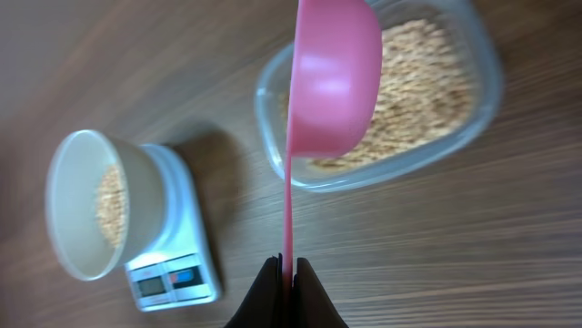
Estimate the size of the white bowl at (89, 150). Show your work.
Real size ≈ 14.4 cm
Edge pixels: (101, 133), (109, 271)
Size in the image = √((109 - 101)² + (271 - 133)²) = 138 px
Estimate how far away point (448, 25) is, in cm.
19.4
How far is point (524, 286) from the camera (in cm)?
21.2
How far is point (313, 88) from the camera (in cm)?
10.0
